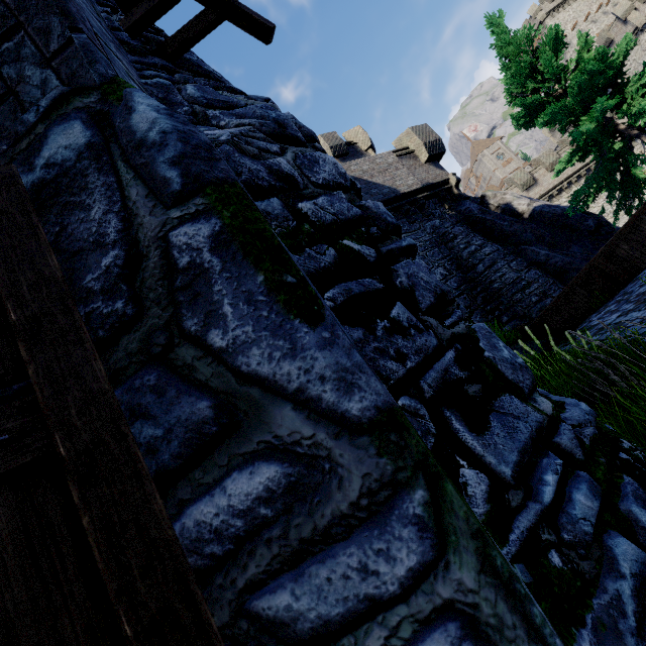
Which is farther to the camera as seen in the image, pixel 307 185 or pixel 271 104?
pixel 271 104

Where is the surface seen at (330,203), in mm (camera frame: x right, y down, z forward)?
(53, -840, 2270)

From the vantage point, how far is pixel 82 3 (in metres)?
2.32

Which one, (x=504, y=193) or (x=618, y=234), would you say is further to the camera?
(x=504, y=193)

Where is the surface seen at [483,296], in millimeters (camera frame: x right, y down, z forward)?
(6460, -1073, 12961)

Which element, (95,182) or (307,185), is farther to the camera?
(307,185)

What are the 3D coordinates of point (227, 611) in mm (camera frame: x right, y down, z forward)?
(-211, 636, 713)

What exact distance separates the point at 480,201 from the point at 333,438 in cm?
1945

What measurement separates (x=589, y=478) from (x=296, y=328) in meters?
1.75

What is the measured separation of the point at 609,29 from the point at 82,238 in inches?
2633

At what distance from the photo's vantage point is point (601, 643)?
1228 mm

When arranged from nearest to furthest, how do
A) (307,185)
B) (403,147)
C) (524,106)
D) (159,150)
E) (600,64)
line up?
1. (159,150)
2. (307,185)
3. (600,64)
4. (524,106)
5. (403,147)

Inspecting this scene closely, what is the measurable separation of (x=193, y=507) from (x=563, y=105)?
1649cm

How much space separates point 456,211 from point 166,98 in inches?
602

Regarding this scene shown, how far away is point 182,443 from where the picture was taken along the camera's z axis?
0.81 metres

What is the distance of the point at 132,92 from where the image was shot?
112cm

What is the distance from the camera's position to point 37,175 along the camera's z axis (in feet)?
3.57

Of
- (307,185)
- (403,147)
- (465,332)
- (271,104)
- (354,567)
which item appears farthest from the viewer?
(403,147)

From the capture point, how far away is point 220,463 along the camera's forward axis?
0.78 metres

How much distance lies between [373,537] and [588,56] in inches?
709

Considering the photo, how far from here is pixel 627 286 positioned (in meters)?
9.18

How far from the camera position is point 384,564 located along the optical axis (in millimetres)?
666

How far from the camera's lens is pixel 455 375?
179 centimetres
